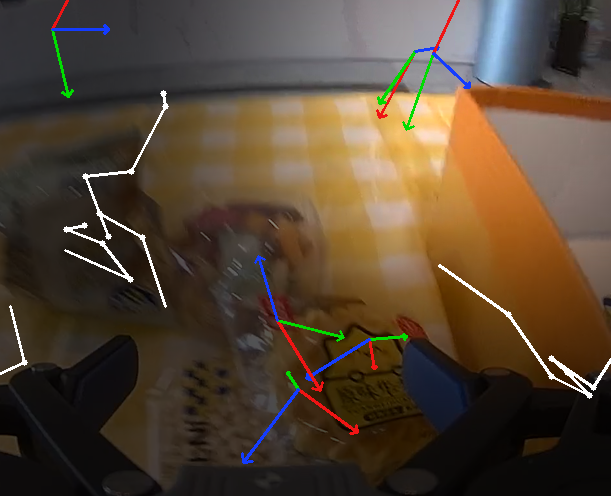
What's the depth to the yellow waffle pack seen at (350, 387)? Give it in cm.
approx. 18.2 centimeters
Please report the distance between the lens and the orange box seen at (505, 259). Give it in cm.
approx. 19.6 centimeters
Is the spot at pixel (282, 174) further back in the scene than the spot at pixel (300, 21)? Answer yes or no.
no
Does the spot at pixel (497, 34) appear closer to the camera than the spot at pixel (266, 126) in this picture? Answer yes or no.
no
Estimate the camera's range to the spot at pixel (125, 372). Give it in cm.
approx. 11.4 centimeters
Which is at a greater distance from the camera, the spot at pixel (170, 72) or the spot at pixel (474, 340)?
the spot at pixel (170, 72)
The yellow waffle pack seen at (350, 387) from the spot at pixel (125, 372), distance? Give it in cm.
approx. 9.5 centimeters
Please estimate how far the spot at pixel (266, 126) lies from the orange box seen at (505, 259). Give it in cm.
approx. 27.4 centimeters
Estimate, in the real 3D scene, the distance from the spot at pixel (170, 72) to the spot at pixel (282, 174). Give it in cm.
approx. 125.2 centimeters
